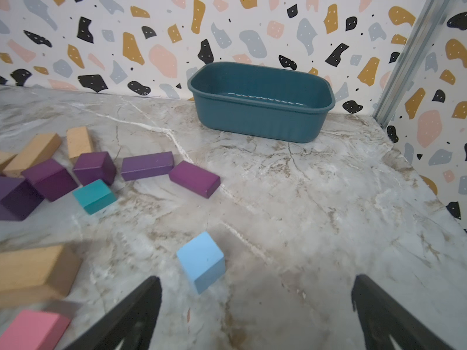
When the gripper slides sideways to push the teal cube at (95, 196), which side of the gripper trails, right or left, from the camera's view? Right
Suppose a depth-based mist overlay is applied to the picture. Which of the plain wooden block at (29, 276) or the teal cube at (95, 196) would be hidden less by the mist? The plain wooden block
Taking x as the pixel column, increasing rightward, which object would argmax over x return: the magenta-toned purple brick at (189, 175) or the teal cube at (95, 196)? The magenta-toned purple brick
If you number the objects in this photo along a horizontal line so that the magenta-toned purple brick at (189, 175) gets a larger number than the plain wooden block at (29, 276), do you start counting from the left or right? Left
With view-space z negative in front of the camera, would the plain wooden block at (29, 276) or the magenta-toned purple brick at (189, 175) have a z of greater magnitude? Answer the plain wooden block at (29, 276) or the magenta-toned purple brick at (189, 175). The magenta-toned purple brick
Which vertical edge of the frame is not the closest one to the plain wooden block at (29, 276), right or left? Right
